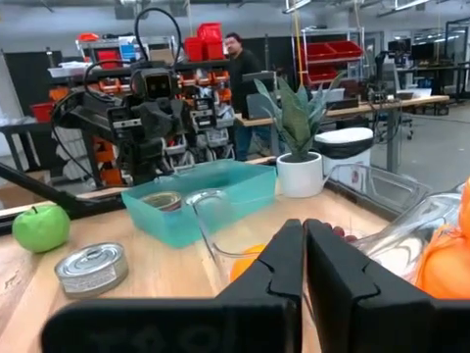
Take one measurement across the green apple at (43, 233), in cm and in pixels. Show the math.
Actual size ~ 7.5 cm
Edges: (31, 207), (51, 248)
Size in the image = sqrt((51 - 31)**2 + (248 - 207)**2) = 46 px
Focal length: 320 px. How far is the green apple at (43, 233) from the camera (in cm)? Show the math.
Depth = focal length * actual size / size in the image = 320 * 7.5 / 46 = 52.2 cm
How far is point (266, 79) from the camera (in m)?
2.287
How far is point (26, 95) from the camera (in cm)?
329.2
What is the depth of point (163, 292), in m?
0.399
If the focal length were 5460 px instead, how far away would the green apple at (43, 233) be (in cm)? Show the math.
Depth = focal length * actual size / size in the image = 5460 * 7.5 / 46 = 890.2 cm
